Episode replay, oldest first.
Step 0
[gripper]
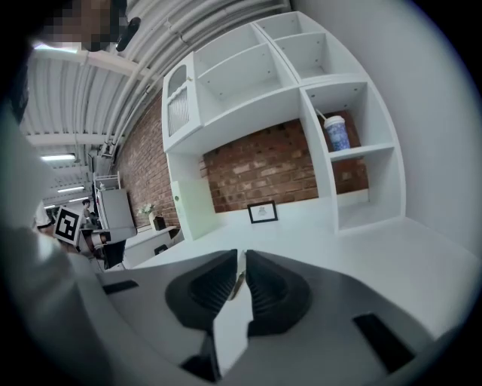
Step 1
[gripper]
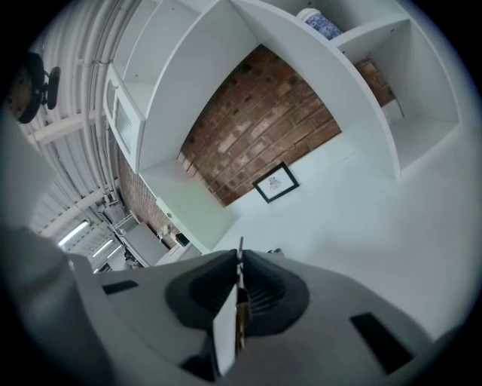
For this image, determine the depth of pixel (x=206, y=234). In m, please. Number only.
0.48
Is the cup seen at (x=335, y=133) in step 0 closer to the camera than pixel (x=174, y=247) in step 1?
Yes.
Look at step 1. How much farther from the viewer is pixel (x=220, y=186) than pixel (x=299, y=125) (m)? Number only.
0.30
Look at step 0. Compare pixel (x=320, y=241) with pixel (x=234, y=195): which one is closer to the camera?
pixel (x=320, y=241)
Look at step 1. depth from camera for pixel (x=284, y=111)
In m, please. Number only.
0.38
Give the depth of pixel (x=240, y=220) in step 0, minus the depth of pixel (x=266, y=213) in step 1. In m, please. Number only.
0.27
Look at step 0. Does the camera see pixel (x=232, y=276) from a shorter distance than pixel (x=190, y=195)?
Yes.
